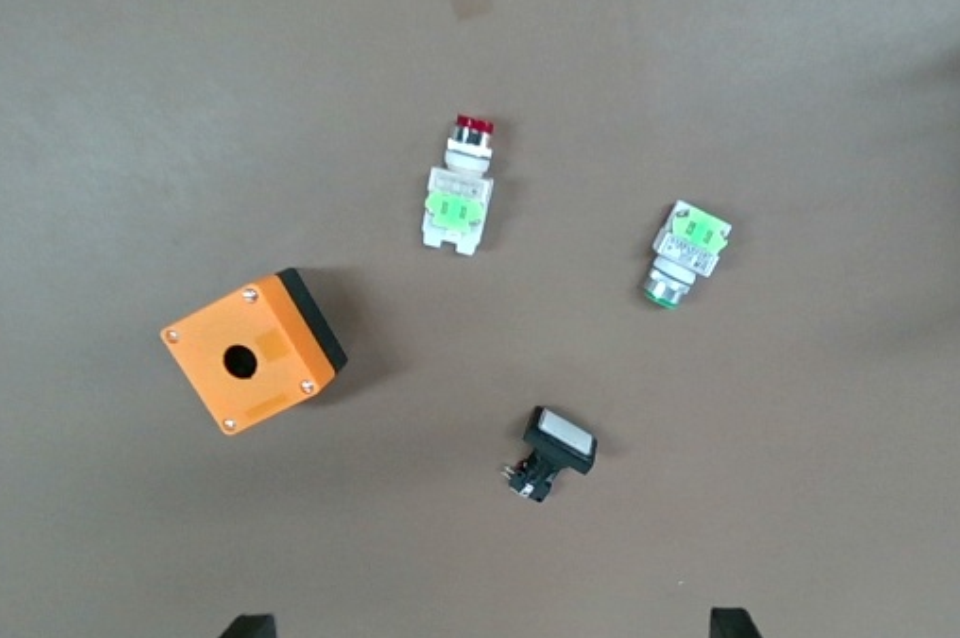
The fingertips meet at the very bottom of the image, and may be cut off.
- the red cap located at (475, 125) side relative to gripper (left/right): left
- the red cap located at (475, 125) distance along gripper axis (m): 0.30
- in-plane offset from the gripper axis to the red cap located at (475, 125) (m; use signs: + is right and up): (-0.03, 0.17)
